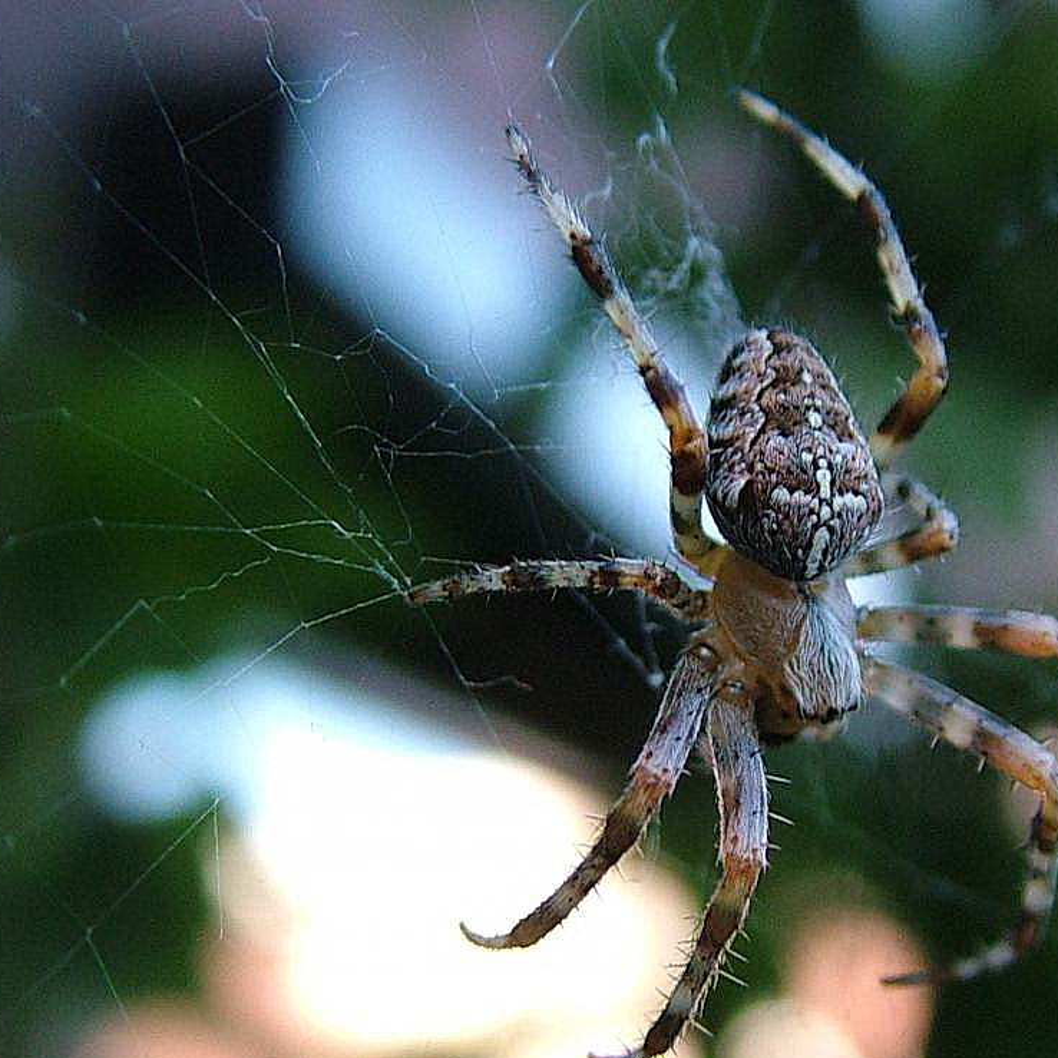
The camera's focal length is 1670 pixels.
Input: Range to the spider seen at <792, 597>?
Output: Somewhere near 5.7 centimetres.
